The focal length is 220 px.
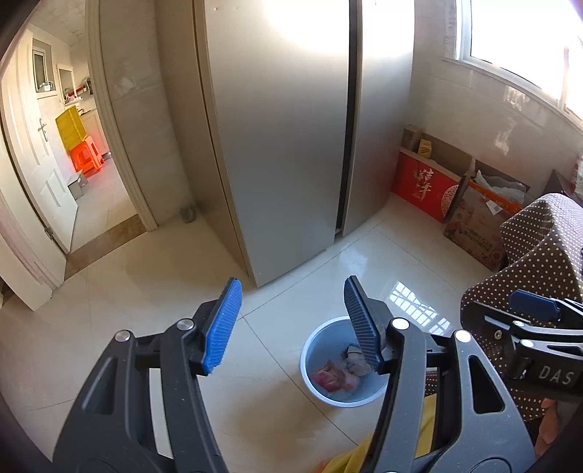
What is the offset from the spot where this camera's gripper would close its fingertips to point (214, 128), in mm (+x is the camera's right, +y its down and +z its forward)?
(-171, -251, 311)

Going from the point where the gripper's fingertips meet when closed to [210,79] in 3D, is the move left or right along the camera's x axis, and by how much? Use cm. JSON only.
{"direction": "left", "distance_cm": 16.2}

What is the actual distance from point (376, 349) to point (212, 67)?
0.479m

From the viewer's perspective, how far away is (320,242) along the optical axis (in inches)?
37.47

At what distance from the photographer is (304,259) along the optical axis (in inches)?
37.48

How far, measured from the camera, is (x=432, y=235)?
3.541 ft

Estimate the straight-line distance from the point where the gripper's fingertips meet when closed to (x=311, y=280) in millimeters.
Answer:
824

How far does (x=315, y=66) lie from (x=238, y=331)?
2.941ft

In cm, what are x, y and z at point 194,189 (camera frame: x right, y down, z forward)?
(-51.9, -20.0, 109.8)

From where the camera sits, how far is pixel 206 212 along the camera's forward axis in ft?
3.587

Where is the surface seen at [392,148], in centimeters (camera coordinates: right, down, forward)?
(47.1, -37.0, 94.7)

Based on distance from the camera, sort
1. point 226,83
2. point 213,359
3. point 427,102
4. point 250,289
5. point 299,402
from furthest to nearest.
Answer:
point 427,102
point 250,289
point 299,402
point 226,83
point 213,359

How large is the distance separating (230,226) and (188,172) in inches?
20.72

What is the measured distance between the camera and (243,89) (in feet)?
1.326

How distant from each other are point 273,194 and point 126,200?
1.592 metres

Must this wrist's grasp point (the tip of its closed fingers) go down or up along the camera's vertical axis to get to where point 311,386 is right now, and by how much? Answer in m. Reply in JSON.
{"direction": "down", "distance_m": 0.324}

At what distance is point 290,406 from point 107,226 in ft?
5.486

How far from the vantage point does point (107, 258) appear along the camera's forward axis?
1.044m

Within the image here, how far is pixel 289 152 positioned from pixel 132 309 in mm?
978

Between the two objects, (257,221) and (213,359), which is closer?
(213,359)

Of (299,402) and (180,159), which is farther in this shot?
(180,159)

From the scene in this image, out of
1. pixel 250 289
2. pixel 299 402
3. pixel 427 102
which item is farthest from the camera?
pixel 427 102

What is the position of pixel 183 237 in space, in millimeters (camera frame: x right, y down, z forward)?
(-614, 56, 1156)

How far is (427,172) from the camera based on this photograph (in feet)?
3.482

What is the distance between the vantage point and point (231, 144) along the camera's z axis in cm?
47.2

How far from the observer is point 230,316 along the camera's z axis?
0.323 ft
